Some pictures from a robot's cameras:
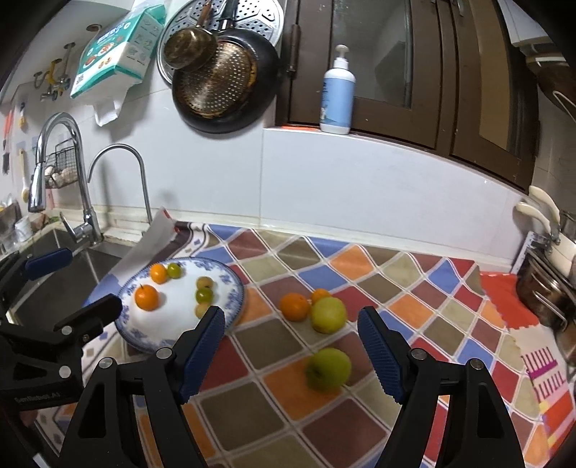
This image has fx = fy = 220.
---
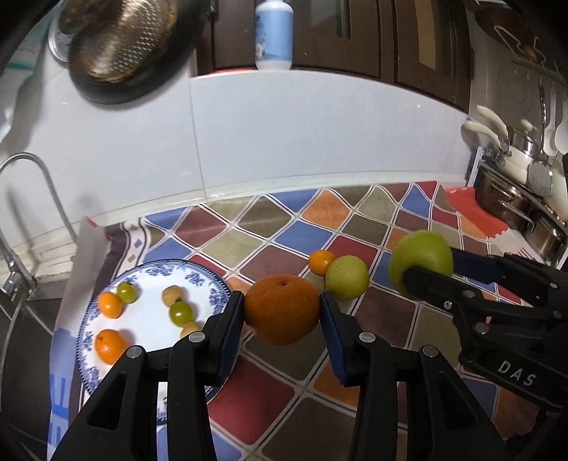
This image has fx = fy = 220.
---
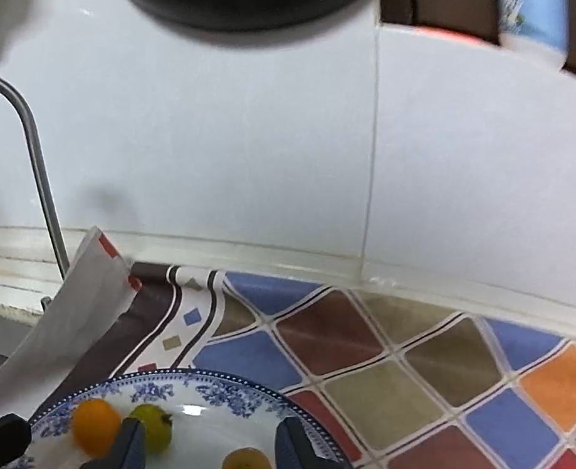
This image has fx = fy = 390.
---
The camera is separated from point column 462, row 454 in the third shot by 20.8 cm.
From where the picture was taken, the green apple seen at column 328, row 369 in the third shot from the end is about 19.9 cm away.
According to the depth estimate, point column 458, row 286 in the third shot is 30.0 cm from the camera.
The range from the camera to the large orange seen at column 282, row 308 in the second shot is 9.8 cm.
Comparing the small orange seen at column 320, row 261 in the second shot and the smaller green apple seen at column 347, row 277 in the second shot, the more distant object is the small orange.
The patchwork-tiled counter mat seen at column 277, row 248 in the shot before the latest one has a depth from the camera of 31.3 cm.
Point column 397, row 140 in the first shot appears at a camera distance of 40.1 cm.
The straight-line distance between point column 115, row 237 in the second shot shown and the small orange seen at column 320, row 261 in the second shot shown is 35.3 cm.
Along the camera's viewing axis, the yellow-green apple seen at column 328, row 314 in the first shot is 27.1 cm out.
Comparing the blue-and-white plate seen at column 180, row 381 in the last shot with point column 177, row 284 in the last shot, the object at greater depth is point column 177, row 284 in the last shot.
